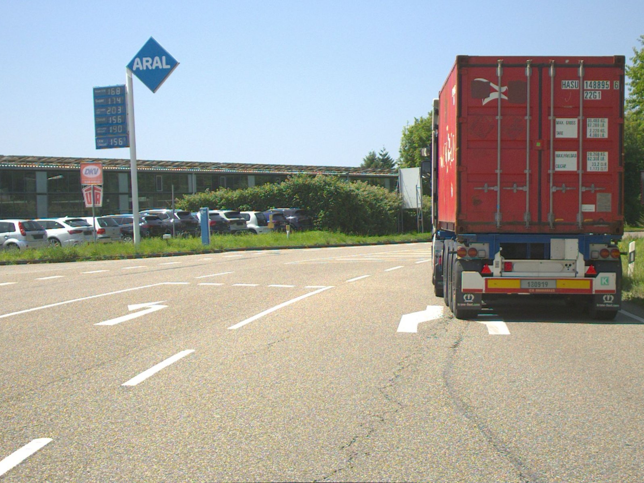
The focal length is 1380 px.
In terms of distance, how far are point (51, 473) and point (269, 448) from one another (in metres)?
1.63

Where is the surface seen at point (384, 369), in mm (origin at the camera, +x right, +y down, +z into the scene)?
(639, 1308, 14209)

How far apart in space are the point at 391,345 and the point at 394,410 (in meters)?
5.55

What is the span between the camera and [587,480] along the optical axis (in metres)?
8.16

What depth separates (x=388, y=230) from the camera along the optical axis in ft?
249

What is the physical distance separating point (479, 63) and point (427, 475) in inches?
472

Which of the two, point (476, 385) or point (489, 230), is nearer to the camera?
point (476, 385)

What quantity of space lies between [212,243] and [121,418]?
1734 inches

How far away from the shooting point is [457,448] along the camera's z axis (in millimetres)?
9271

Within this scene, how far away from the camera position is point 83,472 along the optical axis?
8.16 metres

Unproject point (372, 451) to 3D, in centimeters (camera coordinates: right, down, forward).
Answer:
(34, 139, 920)

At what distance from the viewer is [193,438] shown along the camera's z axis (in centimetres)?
955

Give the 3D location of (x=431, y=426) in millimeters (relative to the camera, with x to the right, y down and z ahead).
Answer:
(822, 1376, 10350)

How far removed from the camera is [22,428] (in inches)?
390

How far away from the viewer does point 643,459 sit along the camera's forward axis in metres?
8.85

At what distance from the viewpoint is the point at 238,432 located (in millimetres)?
9740

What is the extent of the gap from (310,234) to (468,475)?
188 feet

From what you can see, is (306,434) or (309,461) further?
(306,434)

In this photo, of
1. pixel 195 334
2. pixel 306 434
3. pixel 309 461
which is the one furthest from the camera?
pixel 195 334

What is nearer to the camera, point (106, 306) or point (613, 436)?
point (613, 436)

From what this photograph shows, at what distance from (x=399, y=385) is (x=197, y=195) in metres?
63.6

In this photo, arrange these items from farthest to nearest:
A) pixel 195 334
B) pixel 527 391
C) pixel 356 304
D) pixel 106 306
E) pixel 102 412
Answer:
pixel 356 304 > pixel 106 306 > pixel 195 334 > pixel 527 391 > pixel 102 412

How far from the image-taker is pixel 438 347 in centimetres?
1675
